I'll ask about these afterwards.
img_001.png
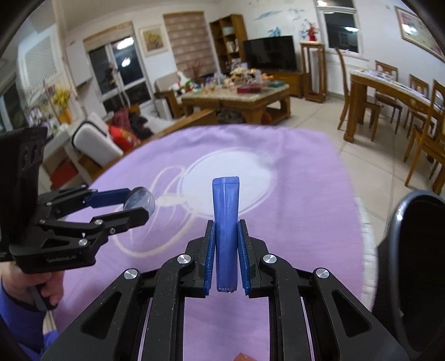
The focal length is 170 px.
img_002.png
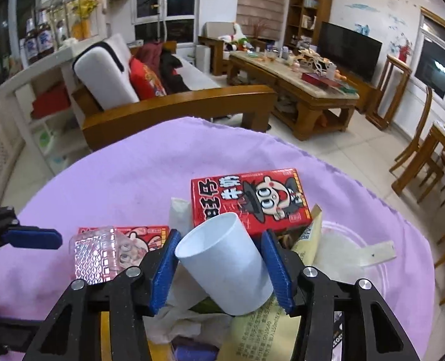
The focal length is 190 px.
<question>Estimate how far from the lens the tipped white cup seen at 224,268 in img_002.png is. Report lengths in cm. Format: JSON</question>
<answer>{"answer_cm": 8.7}</answer>
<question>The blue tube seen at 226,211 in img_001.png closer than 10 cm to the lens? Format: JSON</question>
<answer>{"answer": false}</answer>
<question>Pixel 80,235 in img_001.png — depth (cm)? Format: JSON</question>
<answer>{"answer_cm": 10.1}</answer>
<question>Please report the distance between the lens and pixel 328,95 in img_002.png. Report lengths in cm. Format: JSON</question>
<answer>{"answer_cm": 127.9}</answer>
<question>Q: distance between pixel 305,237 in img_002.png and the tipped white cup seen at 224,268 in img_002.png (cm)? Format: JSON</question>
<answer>{"answer_cm": 6.9}</answer>
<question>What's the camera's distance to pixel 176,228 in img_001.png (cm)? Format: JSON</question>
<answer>{"answer_cm": 23.2}</answer>
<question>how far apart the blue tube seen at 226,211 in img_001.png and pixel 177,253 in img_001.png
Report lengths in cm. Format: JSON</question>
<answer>{"answer_cm": 10.8}</answer>
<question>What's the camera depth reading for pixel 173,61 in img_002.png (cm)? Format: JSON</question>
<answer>{"answer_cm": 128.7}</answer>
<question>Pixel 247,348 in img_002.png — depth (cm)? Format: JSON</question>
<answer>{"answer_cm": 7.9}</answer>
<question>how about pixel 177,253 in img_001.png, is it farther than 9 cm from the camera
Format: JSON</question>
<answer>{"answer": true}</answer>
